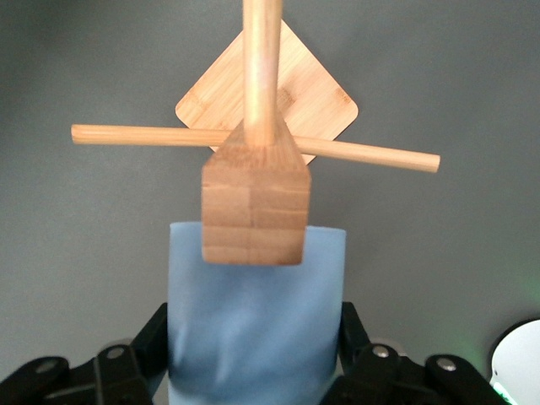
With the pale-blue cup seen at [256, 314] set to zero depth, the spot at [157, 259] sits at 35.3 cm.
With the spot at [200, 319] set to zero depth, the spot at [367, 36] sits at 26.2 cm.
With the spot at [185, 224] set to zero depth, the spot at [430, 186] sits at 31.3 cm.
In camera coordinates, the spot at [178, 195] has a depth of 43.9 cm.
The depth at the spot at [357, 87] is 39.7 cm.
The 3D distance between the pale-blue cup seen at [256, 314] and the spot at [367, 36] comes to 37.2 cm.
